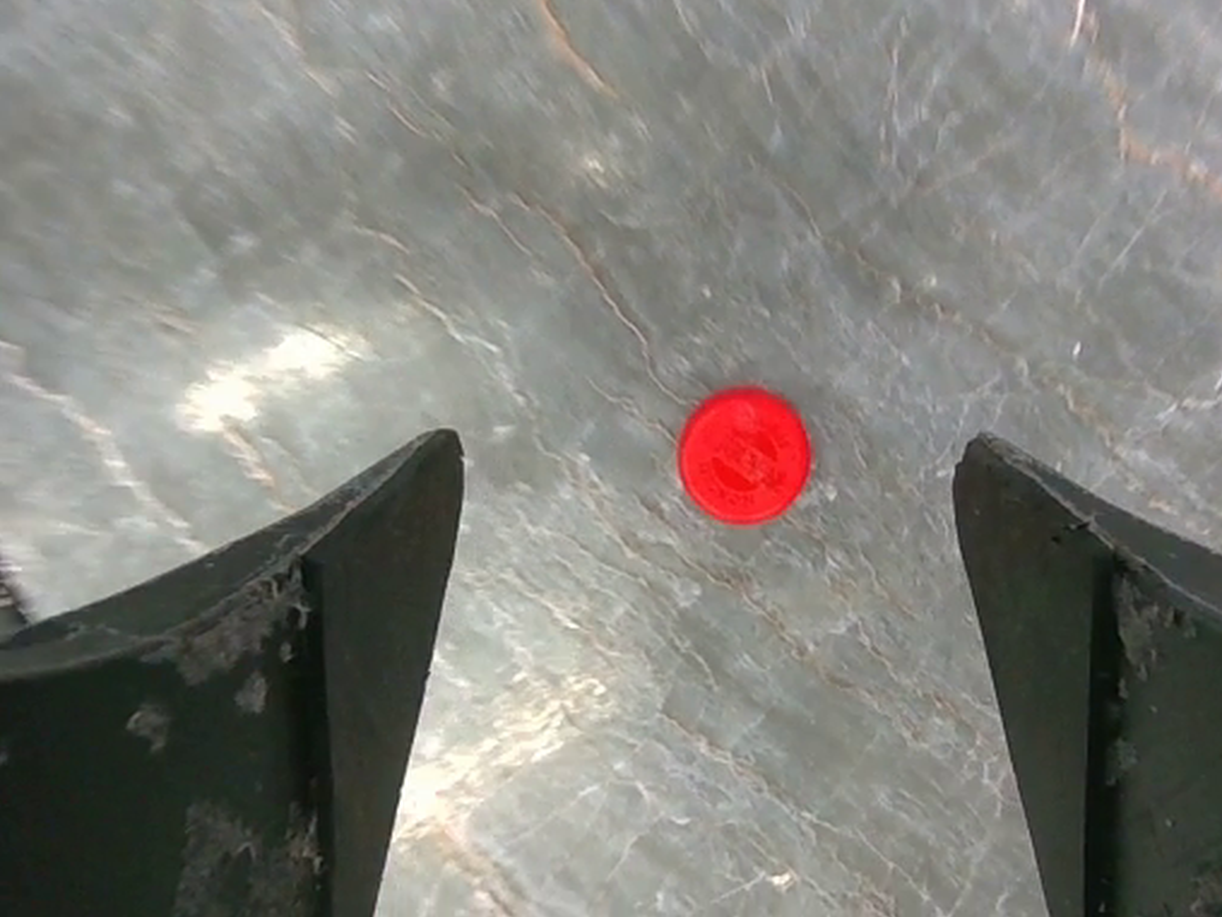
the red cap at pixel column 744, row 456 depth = 8.6 in
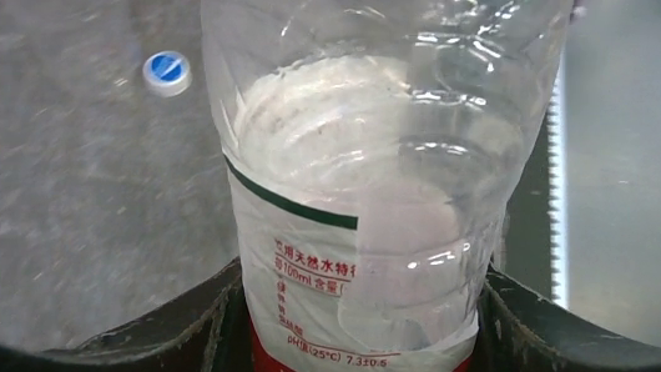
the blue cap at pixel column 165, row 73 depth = 14.3 in
